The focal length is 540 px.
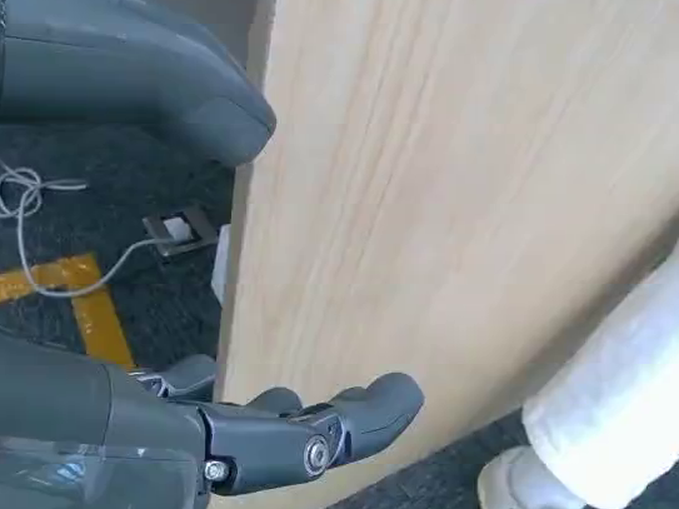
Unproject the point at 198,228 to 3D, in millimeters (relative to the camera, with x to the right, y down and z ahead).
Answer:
(-276, -51, 1029)

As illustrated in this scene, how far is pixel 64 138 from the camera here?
1105 millimetres

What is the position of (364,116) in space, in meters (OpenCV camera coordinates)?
(0.011, -0.064, 0.252)

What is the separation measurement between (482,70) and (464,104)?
19mm

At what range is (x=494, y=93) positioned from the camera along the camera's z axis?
296 millimetres

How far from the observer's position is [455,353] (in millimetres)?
562

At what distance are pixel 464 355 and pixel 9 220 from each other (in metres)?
0.818

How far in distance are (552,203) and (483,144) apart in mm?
136

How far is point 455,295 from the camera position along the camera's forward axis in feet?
1.504

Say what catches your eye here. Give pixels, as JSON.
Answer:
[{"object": "white cable", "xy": [15, 194]}]

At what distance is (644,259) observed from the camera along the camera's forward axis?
69.1cm

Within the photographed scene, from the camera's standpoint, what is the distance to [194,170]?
1151mm

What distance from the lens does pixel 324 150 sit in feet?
0.829

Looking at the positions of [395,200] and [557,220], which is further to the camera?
[557,220]

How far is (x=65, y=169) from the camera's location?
3.426ft

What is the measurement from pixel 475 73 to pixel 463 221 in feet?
0.401

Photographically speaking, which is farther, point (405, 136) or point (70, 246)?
point (70, 246)

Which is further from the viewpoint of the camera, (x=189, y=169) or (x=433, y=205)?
(x=189, y=169)
